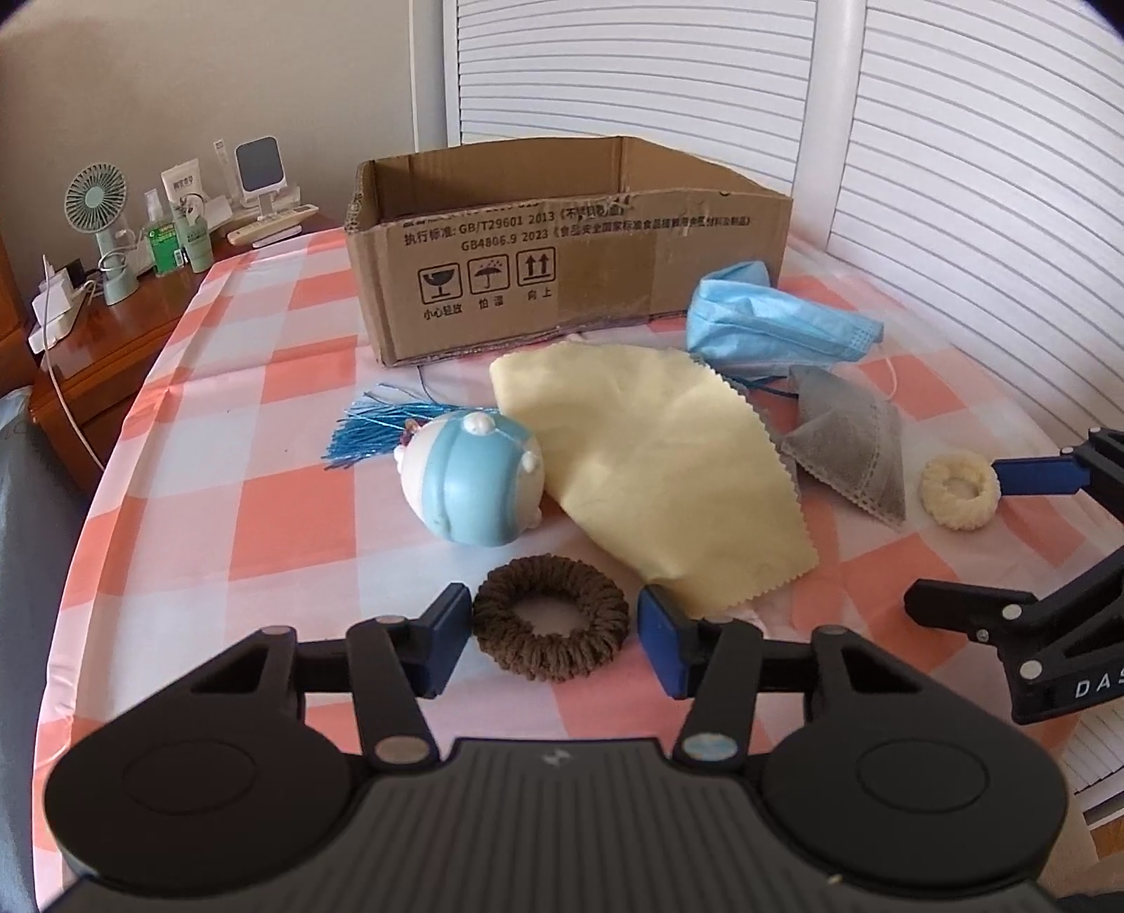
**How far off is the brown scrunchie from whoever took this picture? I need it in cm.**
15.3cm.

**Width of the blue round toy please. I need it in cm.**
Something like 4.5cm.

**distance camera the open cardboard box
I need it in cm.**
It's about 24.0cm away.

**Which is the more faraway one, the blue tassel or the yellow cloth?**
My answer is the blue tassel.

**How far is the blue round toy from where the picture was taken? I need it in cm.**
Around 15.4cm.

